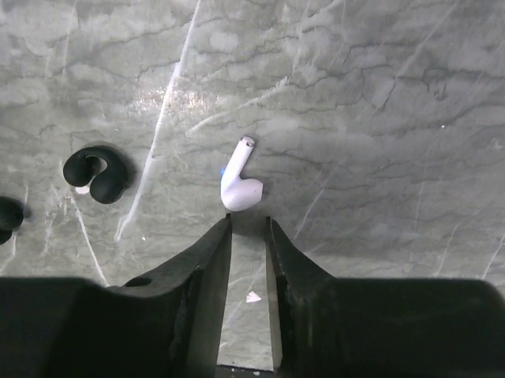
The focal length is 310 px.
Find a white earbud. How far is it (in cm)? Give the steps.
Location: (241, 194)
Opposite edges: (241, 138), (241, 209)
Span in pixels = 209 - 138 = 71 px
Physical span ≈ 3.2 cm
Distance from the camera = focal length × physical span / span in pixels = 310 × 3.2 / 71 = 14.0 cm
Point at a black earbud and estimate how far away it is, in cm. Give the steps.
Location: (109, 184)
Opposite edges: (73, 155), (126, 188)
Span in pixels = √((126 - 73)² + (188 - 155)²) = 62 px
Physical span ≈ 2.6 cm
Distance from the camera = focal length × physical span / span in pixels = 310 × 2.6 / 62 = 13.0 cm
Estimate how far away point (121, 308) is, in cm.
4.4
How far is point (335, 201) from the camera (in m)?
0.14
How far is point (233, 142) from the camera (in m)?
0.13
